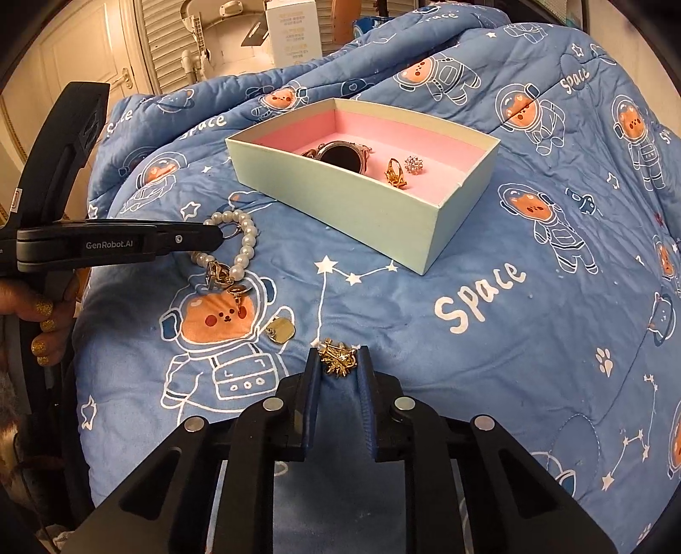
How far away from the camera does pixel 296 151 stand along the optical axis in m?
0.260

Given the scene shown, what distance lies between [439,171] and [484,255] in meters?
0.109

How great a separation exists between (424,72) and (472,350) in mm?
333

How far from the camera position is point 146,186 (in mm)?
227

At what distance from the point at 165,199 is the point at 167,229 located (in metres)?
0.125

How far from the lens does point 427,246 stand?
129mm

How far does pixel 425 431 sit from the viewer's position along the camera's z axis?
6.2 cm

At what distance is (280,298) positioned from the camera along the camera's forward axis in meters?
0.144

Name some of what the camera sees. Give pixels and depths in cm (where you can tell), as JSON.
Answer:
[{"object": "quilted blue bedspread", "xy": [489, 341], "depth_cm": 11.8}, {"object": "flat gold tag", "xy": [281, 330], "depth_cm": 13.1}, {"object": "small sparkling stud", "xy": [413, 163], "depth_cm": 21.1}, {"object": "spiky gold brooch", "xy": [338, 356], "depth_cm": 11.9}, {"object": "round-faced watch", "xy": [343, 155], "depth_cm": 18.6}, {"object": "gold ring", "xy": [395, 173]}]

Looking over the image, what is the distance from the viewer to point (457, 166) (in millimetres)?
219

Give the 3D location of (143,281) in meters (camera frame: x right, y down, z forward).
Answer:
(-0.145, -0.004, 0.153)

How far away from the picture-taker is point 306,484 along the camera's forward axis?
84 millimetres

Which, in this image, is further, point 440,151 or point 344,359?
point 440,151

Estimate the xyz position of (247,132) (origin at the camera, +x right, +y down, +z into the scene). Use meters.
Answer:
(-0.088, -0.146, 0.203)

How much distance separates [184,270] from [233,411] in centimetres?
10.7

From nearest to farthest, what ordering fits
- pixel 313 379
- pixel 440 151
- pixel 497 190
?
pixel 313 379 < pixel 497 190 < pixel 440 151

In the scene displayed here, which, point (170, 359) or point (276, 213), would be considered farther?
point (276, 213)

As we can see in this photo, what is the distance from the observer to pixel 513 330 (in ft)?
0.393
